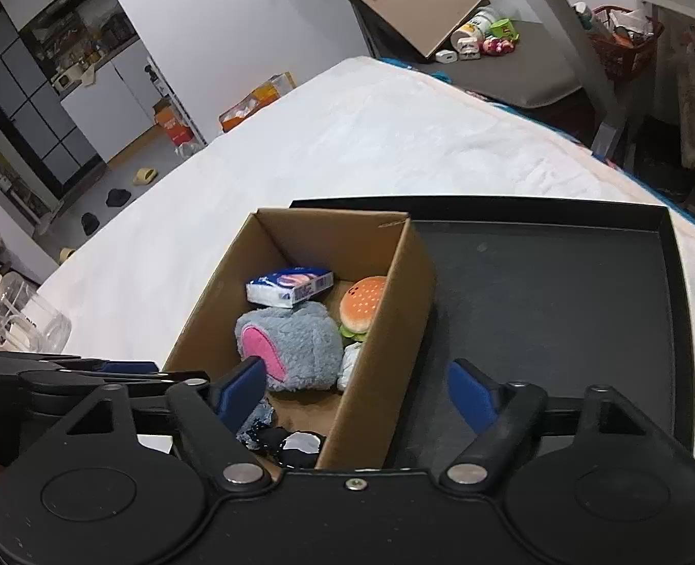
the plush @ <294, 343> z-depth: 27.5 cm
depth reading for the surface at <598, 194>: 33.6 cm
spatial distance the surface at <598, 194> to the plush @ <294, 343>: 33.9 cm
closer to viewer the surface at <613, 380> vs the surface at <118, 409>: the surface at <118, 409>
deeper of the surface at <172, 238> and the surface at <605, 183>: the surface at <172, 238>
